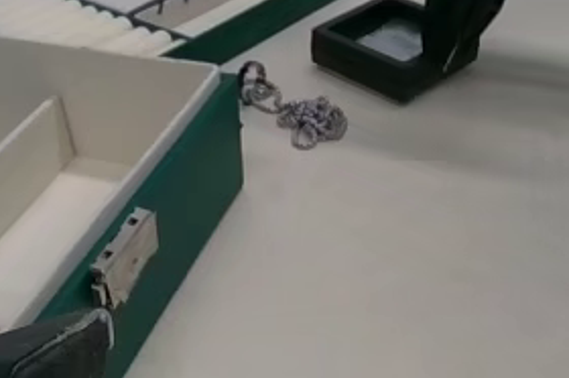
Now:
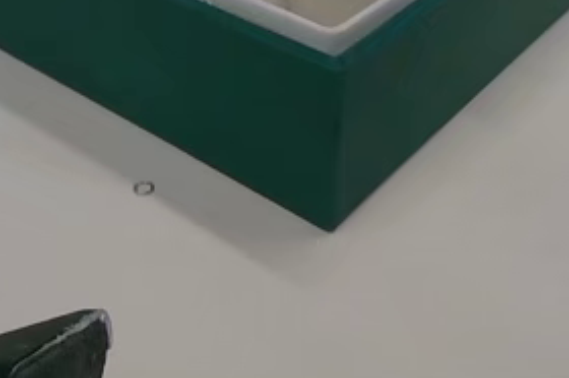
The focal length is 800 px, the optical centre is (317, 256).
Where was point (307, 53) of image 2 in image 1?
out of view
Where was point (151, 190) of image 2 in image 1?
out of view
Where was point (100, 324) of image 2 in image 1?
on the gripper
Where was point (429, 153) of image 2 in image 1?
out of view
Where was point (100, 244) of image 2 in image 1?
out of view
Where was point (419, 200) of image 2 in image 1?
out of view
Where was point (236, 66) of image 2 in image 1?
out of view
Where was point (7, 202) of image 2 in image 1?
out of view
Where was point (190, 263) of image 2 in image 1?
out of view
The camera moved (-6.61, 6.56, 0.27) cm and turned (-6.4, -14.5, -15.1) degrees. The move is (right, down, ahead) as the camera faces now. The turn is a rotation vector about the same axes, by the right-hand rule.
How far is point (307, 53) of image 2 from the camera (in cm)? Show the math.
Same point in image 1: out of view, so can't triangulate
Depth by eye ≈ 19.4 cm
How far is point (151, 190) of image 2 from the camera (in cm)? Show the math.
Same point in image 1: out of view, so can't triangulate
Depth by eye ≈ 23.8 cm
